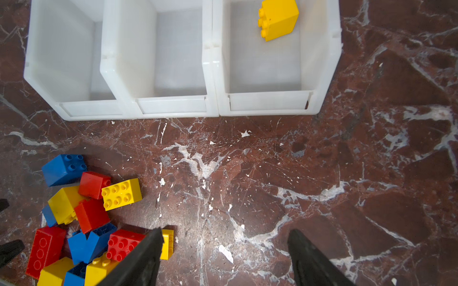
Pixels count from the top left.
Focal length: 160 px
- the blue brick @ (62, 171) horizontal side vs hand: left
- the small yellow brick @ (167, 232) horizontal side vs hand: left
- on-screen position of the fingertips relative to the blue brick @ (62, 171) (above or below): below
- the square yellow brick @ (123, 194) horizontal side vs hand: left
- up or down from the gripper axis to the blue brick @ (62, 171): down
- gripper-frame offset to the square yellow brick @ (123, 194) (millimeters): left by 144, down by 79 and forward by 119
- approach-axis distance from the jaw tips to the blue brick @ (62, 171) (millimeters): 138
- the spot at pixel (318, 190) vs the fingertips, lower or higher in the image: higher
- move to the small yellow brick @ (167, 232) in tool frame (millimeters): left by 77, down by 122 and forward by 91
